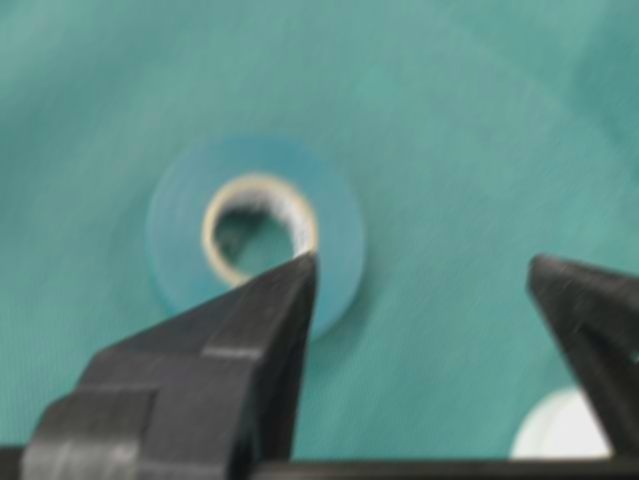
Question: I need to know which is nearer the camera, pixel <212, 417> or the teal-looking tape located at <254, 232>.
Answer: Of pixel <212, 417> and the teal-looking tape located at <254, 232>, the one in front from the camera's view is pixel <212, 417>.

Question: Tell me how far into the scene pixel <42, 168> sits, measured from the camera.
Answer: The camera is separated from pixel <42, 168> by 21.4 cm.

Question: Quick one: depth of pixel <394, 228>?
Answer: Pixel <394, 228> is at a depth of 24.1 cm.

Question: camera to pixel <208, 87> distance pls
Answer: The camera is separated from pixel <208, 87> by 23.7 cm.

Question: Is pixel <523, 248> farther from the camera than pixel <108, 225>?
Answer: Yes

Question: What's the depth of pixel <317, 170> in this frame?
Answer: Pixel <317, 170> sits 22.1 cm from the camera.

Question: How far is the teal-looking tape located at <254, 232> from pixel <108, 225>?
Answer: The distance from the teal-looking tape located at <254, 232> to pixel <108, 225> is 4.8 cm.

